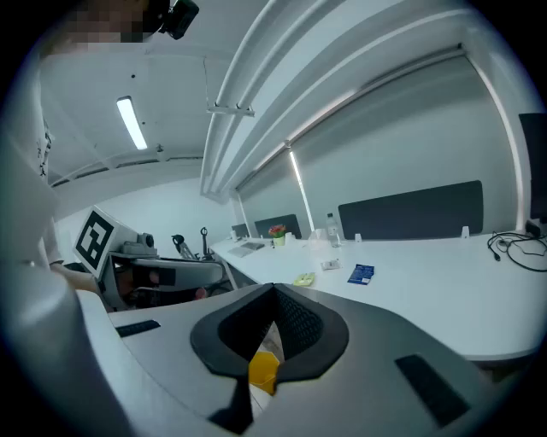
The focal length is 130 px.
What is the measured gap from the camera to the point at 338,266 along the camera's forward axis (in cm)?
55.0

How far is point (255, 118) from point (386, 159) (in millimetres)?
1241

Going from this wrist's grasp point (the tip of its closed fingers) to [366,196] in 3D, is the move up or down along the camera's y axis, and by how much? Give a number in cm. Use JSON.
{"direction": "up", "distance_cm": 23.3}

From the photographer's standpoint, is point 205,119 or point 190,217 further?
point 190,217

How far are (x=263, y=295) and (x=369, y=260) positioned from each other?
611mm

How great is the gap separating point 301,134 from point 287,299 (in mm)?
1407

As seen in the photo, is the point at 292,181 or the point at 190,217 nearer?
the point at 292,181

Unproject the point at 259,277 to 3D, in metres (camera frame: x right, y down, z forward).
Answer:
(-0.078, 0.316, 0.674)

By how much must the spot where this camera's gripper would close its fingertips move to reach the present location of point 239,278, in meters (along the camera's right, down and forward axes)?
(-0.649, 1.078, 2.234)

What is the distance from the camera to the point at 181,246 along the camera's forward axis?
1.748 metres

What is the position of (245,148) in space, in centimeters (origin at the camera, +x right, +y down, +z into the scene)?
(-37.5, -96.2, 159.2)

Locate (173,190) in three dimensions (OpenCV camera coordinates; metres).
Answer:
(-2.476, -0.730, 2.684)

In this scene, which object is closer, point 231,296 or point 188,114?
point 231,296

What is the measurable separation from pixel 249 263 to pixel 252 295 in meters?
0.904

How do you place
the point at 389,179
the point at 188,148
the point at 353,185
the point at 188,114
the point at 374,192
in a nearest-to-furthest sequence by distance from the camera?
the point at 389,179 → the point at 374,192 → the point at 353,185 → the point at 188,114 → the point at 188,148

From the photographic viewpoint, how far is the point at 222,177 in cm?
243.9

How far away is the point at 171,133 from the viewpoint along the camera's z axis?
2028mm

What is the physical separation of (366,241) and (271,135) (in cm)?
130.3

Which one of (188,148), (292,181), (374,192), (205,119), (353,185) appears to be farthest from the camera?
(188,148)

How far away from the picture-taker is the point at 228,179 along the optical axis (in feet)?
8.348

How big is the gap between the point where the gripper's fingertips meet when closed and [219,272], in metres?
0.079

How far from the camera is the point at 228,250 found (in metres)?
1.589

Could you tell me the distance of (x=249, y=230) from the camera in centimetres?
280.8

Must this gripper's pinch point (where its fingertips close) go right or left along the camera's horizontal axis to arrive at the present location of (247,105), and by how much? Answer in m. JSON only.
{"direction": "left", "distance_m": 0.219}

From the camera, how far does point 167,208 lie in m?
2.573

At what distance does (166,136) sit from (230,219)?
96.77 inches

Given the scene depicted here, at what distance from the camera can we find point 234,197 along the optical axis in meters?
2.751
